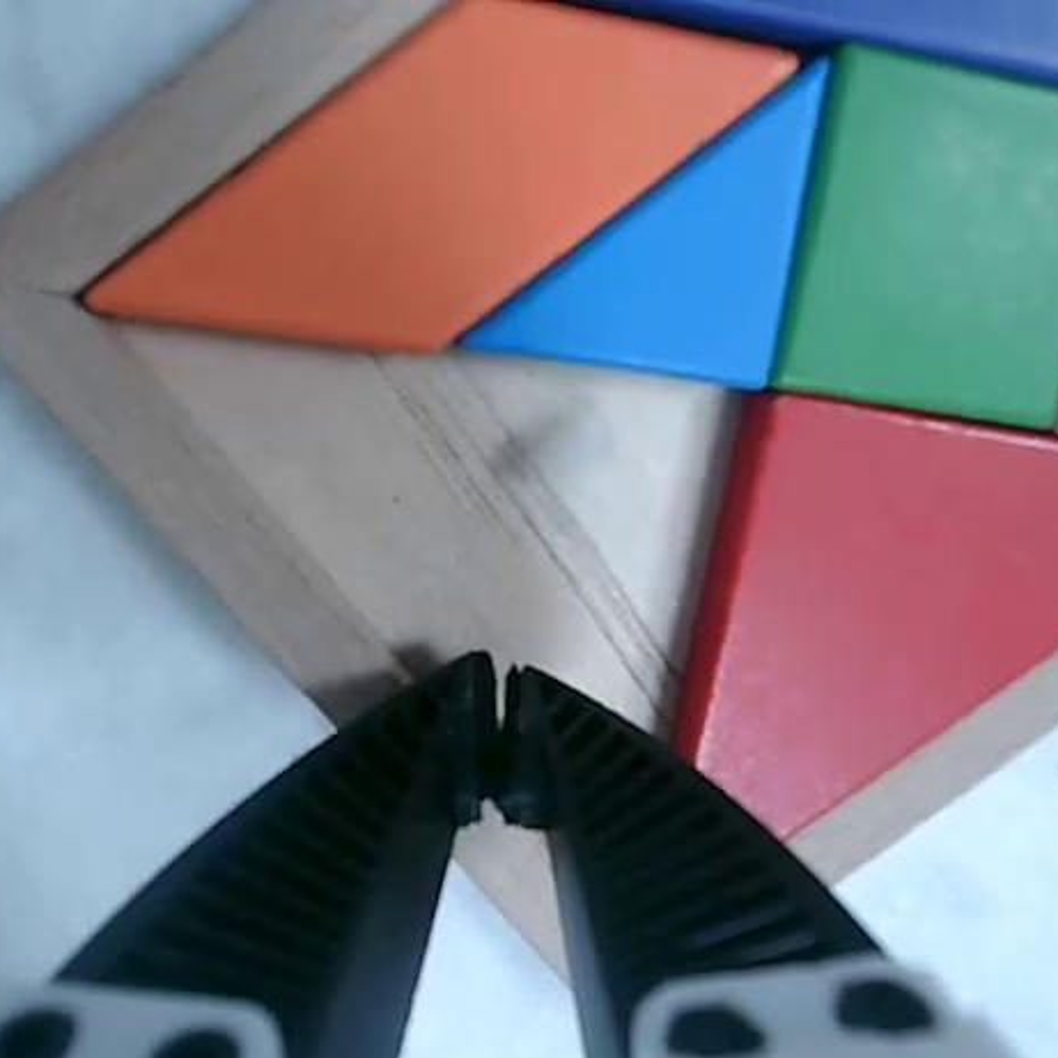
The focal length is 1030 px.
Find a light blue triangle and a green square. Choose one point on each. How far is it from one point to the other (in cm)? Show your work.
Light blue triangle: at (675, 288), depth ≈ 11.8 cm
Green square: at (967, 189), depth ≈ 12.1 cm
Difference in the image plane ≈ 3.6 cm
Depth difference = 12.1 − 11.8 = 0.3 cm
Distance = √(difference in the image plane² + depth difference²) = √(3.6² + 0.3²) = 3.6 cm
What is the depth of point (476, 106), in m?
0.110
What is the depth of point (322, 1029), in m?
0.075
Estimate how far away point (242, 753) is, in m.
0.126
